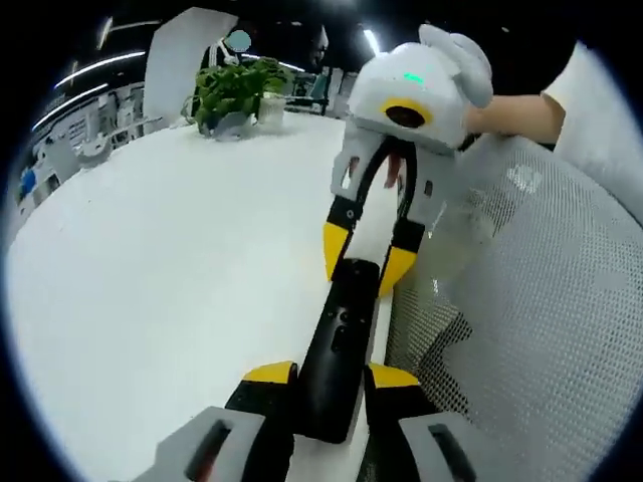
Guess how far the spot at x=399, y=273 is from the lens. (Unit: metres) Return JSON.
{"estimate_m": 0.17}

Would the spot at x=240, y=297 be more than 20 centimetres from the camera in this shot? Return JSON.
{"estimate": false}

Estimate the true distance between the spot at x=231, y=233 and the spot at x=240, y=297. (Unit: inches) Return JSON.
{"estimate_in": 3}

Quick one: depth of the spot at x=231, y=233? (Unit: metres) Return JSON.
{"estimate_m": 0.20}

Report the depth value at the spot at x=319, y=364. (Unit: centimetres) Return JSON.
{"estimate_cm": 12}

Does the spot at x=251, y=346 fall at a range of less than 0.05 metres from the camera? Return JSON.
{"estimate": false}

